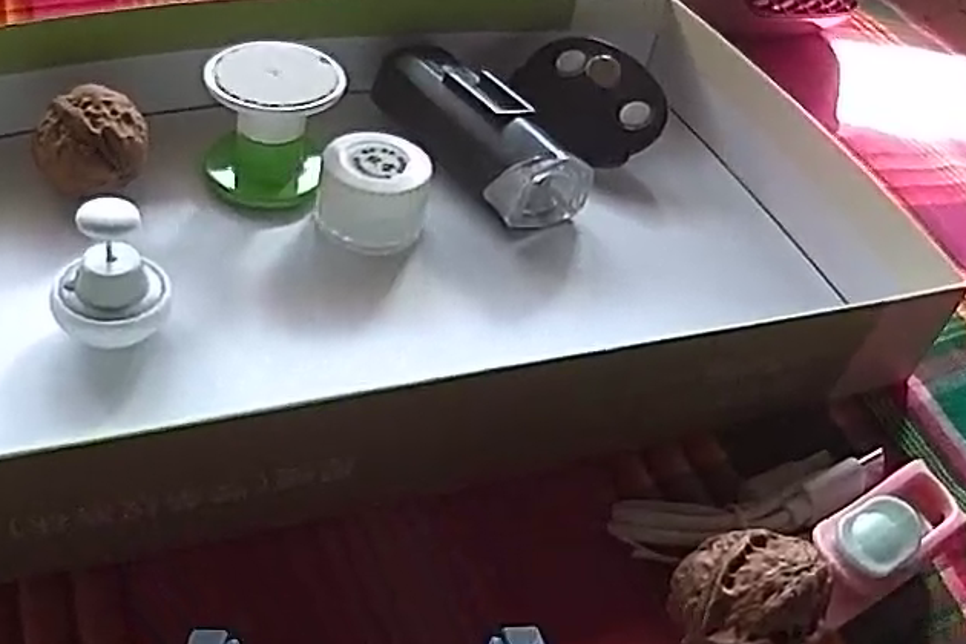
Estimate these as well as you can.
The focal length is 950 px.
In a list sorted by increasing x-coordinate, would an object exactly at the image centre come after or before the green-and-white spool?
Answer:
after
Seen by the camera, which item is not farther right, the black disc or the white cap at (373, 190)?
Answer:
the white cap
Which image half, left or right, should the arm drop a lid in so it shares a side with the green-and-white spool?
Answer:
left
If this image were shown on a transparent display and viewed from its front, is the black disc to the left or right of the white cap at (373, 190)?
Answer:
right
Rotating the image by a full turn, which half holds the walnut, right or left?
Answer:
left
